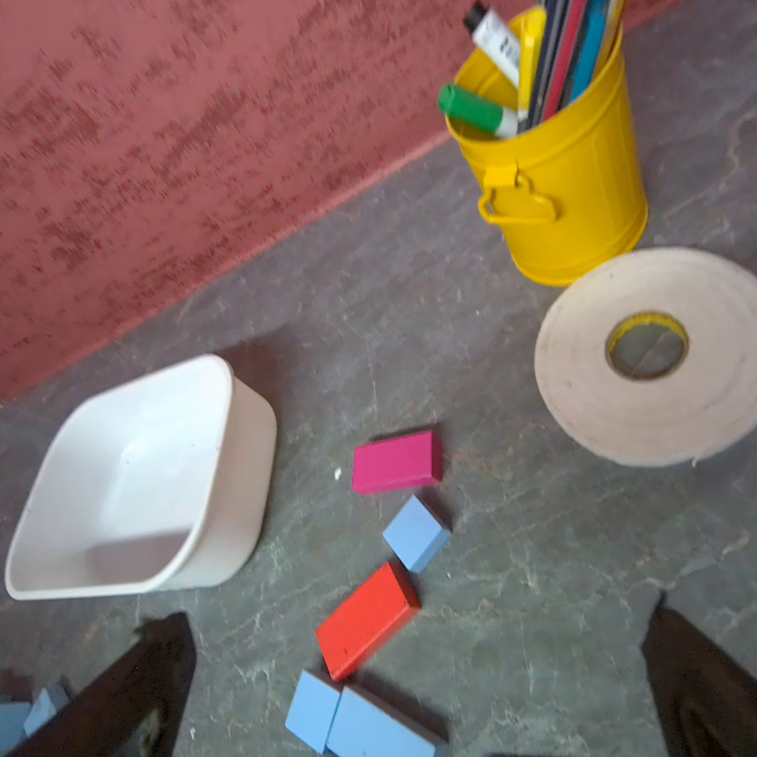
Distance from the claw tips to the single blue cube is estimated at eighteen centimetres.
